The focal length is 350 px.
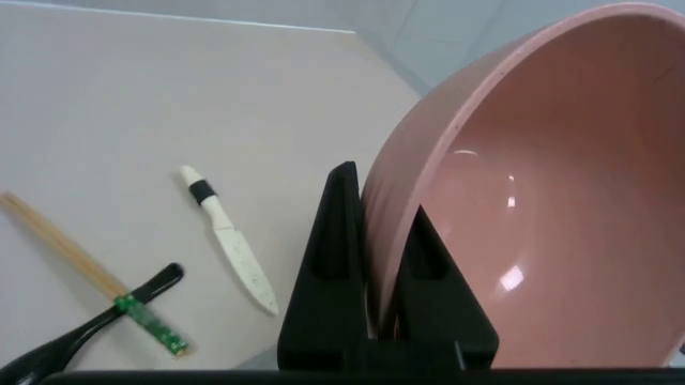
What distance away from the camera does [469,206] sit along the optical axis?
0.160m

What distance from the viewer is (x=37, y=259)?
31.2 cm

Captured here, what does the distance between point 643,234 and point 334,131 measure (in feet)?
1.662

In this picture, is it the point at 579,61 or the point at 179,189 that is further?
the point at 179,189

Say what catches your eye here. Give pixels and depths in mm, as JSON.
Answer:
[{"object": "bowl", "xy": [546, 204], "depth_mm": 161}, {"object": "black spoon", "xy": [96, 321], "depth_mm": 280}, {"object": "white knife", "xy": [227, 242], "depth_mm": 382}]

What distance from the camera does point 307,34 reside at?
2.747 feet

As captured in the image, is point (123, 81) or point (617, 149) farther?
point (123, 81)

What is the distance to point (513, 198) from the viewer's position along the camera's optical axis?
163 mm

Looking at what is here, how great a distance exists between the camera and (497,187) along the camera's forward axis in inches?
6.34

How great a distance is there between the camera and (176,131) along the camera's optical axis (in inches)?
18.76

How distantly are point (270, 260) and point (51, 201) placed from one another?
0.747 feet

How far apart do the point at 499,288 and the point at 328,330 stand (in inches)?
4.91

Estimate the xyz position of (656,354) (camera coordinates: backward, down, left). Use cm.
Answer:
(-13.7, 6.2, -12.4)

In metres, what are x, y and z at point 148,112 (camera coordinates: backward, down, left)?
(-0.480, -0.115, 0.268)

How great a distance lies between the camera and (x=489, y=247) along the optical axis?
0.539 ft

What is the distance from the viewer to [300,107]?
2.051ft

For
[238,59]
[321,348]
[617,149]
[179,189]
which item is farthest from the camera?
[238,59]

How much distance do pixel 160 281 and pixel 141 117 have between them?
0.253 metres
